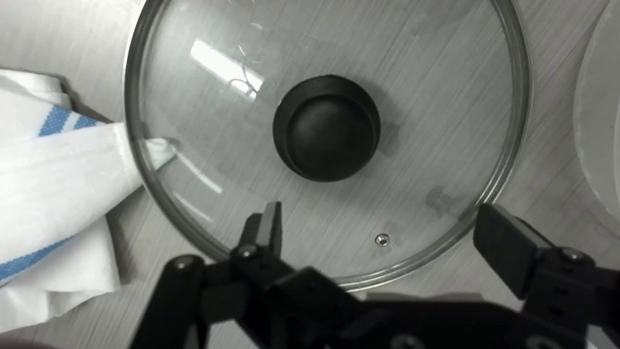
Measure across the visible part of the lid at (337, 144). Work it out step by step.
Actual size ~ 24.3 cm
Edges: (133, 144), (519, 144)
Size in pixels = 519 - 133 = 386 px
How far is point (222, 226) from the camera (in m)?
0.253
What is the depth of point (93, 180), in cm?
21.6
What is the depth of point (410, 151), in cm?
23.2
